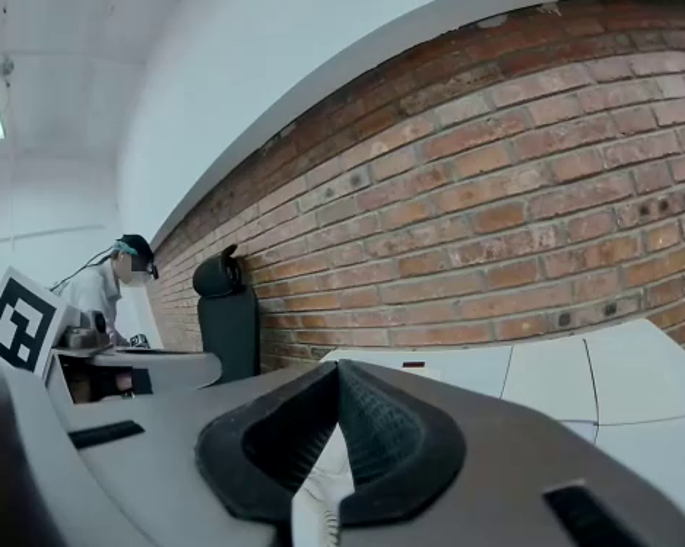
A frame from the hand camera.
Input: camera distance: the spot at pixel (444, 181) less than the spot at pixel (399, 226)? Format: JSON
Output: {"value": true}
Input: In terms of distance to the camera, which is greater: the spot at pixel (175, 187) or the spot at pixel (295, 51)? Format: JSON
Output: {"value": "spot at pixel (175, 187)"}
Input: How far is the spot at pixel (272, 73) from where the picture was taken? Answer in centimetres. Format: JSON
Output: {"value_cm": 40.2}
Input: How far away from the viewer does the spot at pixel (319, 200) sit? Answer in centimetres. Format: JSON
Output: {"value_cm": 58.9}
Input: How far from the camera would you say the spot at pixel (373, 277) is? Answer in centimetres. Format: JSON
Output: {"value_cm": 55.5}
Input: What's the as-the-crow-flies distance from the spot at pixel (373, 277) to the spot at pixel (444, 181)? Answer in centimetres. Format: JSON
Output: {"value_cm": 28.2}
